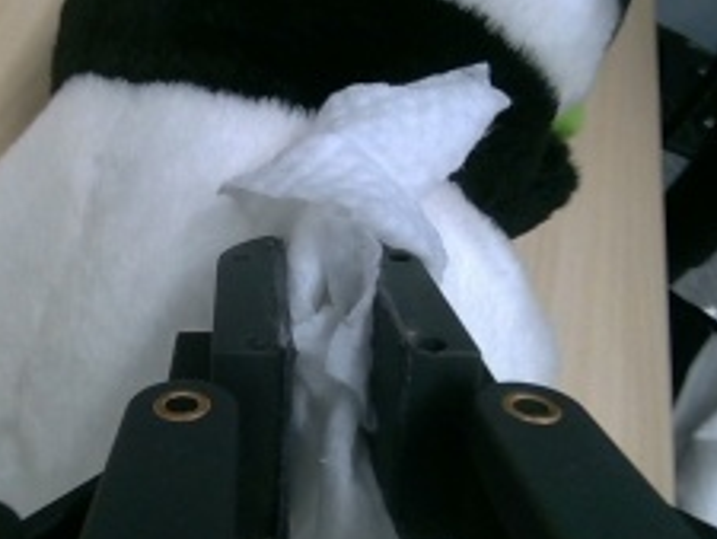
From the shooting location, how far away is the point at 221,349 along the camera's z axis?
0.245 ft

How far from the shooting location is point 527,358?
114 millimetres

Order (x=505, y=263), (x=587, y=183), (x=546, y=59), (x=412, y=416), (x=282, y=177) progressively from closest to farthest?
(x=412, y=416)
(x=282, y=177)
(x=505, y=263)
(x=546, y=59)
(x=587, y=183)

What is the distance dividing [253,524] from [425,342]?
2.9 centimetres

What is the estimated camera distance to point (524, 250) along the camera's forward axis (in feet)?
0.910

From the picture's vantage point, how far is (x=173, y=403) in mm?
70

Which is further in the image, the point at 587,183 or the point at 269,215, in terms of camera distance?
the point at 587,183

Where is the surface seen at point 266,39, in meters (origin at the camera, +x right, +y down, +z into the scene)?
(-0.019, -0.047, 0.139)

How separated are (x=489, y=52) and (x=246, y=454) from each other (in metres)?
0.098

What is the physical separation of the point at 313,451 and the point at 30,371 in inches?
2.50

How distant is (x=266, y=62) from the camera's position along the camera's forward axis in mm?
139

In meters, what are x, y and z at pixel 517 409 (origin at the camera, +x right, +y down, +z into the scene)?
(0.016, 0.014, 0.075)

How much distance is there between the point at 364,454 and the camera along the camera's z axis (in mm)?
86

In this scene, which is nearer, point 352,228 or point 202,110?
point 352,228

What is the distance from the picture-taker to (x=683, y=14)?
1.513 m

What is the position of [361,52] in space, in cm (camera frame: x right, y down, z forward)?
(0.0, -4.4, 14.0)

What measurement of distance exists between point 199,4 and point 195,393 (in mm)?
99

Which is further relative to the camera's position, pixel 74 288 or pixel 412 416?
pixel 74 288

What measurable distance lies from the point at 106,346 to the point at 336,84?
68 mm

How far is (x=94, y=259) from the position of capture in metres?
0.116

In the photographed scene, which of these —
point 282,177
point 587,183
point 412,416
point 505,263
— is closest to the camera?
point 412,416

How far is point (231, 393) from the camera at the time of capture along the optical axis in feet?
0.248

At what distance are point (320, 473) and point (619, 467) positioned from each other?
3.4 centimetres
